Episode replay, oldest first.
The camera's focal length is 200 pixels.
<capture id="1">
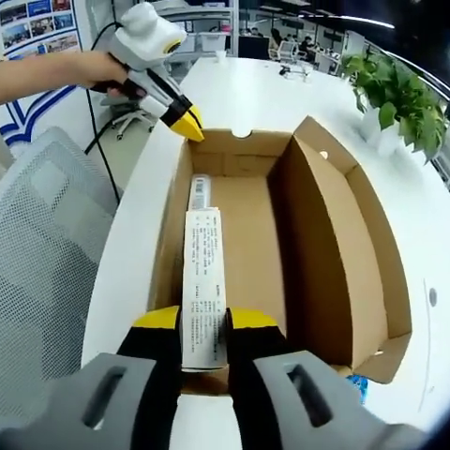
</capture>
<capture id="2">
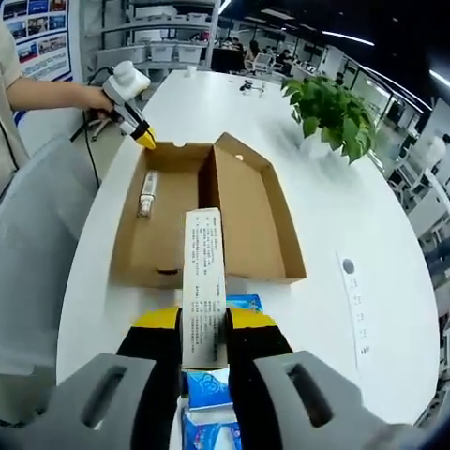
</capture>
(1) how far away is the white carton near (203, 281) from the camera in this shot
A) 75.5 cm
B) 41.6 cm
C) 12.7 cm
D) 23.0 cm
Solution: C) 12.7 cm
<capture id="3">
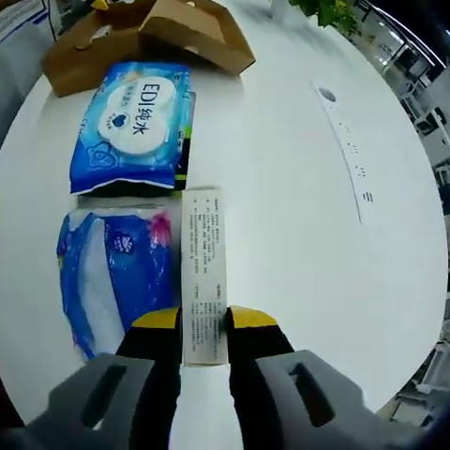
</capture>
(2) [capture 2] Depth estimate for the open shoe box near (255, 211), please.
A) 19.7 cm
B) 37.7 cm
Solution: B) 37.7 cm
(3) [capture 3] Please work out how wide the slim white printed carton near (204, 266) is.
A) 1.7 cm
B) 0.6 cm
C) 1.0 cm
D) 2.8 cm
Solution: D) 2.8 cm
